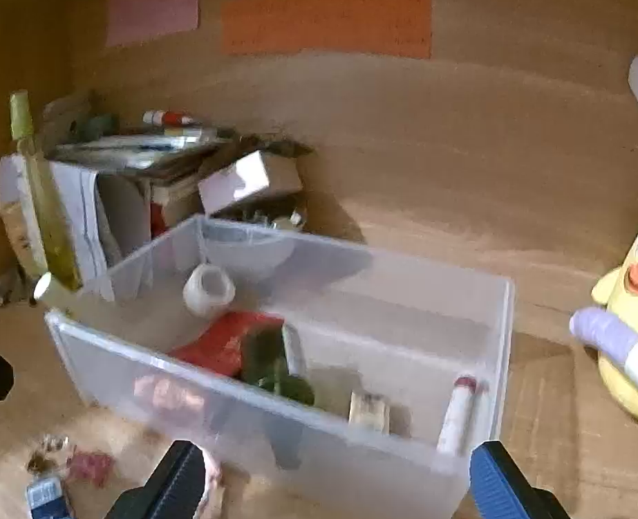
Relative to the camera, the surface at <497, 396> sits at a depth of 17.2 cm.
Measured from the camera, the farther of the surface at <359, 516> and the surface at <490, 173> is the surface at <490, 173>.
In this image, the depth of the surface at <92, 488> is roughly 20.0 cm.
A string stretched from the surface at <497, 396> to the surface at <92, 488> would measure 23.0 cm.
